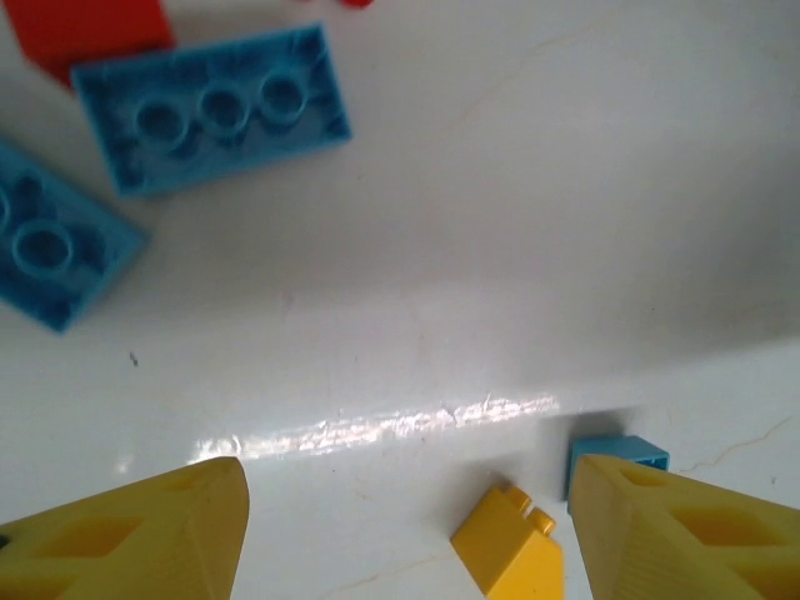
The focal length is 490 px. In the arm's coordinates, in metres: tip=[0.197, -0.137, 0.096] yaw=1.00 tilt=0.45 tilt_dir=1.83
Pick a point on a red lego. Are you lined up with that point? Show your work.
Red lego: at (63, 34)
Spot straight below the gripper: (334, 374)
Gap right in the image ≈ -0.064 m
Gap up in the image ≈ 0.093 m
Image right, in the arm's axes = (cos(yaw), sin(yaw)) = (cos(1.00), sin(1.00)) = (0.540, 0.841)
Image up, in the arm's axes = (-sin(yaw), cos(yaw)) = (-0.841, 0.540)
Move = gap right × image right + gap up × image up = -0.064 × (0.540, 0.841) + 0.093 × (-0.841, 0.540) = (-0.113, -0.004) m
Goal = tip + move = (0.197, -0.137) + (-0.113, -0.004) = (0.084, -0.141) m
Length of the move = √((-0.113)² + (-0.004)²) = 0.113 m
Lined up (within 0.02 m)? 0.113 ≥ 0.02, so no
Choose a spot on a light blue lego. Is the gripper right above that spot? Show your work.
Light blue lego: at (631, 449)
Spot straight below the gripper: (334, 374)
Gap right in the image ≈ 0.116 m
Gap up in the image ≈ -0.038 m
Image right, in the arm's axes = (cos(yaw), sin(yaw)) = (cos(1.00), sin(1.00)) = (0.540, 0.841)
Image up, in the arm's axes = (-sin(yaw), cos(yaw)) = (-0.841, 0.540)
Move = gap right × image right + gap up × image up = 0.116 × (0.540, 0.841) + (-0.038) × (-0.841, 0.540) = (0.095, 0.077) m
Goal = tip + move = (0.197, -0.137) + (0.095, 0.077) = (0.292, -0.060) m
Length of the move = √(0.095² + 0.077²) = 0.122 m
Lined up (within 0.02 m)? 0.122 ≥ 0.02, so no
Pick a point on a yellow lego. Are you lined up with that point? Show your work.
Yellow lego: at (504, 544)
Spot straight below the gripper: (334, 374)
Gap right in the image ≈ 0.055 m
Gap up in the image ≈ -0.061 m
Image right, in the arm's axes = (cos(yaw), sin(yaw)) = (cos(1.00), sin(1.00)) = (0.540, 0.841)
Image up, in the arm's axes = (-sin(yaw), cos(yaw)) = (-0.841, 0.540)
Move = gap right × image right + gap up × image up = 0.055 × (0.540, 0.841) + (-0.061) × (-0.841, 0.540) = (0.081, 0.013) m
Goal = tip + move = (0.197, -0.137) + (0.081, 0.013) = (0.278, -0.124) m
Length of the move = √(0.081² + 0.013²) = 0.082 m
Lined up (within 0.02 m)? 0.082 ≥ 0.02, so no
